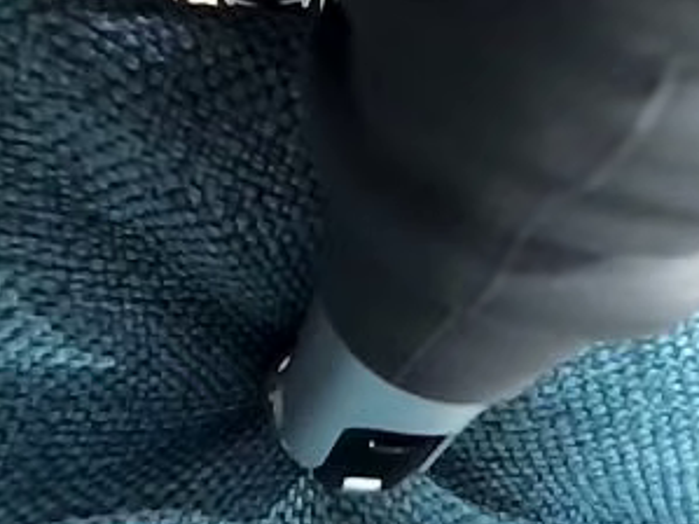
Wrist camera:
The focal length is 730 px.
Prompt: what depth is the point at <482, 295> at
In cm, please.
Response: 6.8 cm or so.

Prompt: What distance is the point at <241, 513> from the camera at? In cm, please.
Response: Its depth is about 9.5 cm.

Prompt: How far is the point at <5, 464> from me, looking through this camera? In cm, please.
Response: The depth is 9.0 cm.

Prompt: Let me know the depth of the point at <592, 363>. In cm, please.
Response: Estimated at 10.2 cm.

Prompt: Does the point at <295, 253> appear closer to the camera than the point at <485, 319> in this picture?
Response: No

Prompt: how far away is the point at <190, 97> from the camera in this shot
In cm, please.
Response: About 9.2 cm.

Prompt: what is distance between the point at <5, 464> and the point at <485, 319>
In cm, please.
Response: roughly 6.3 cm

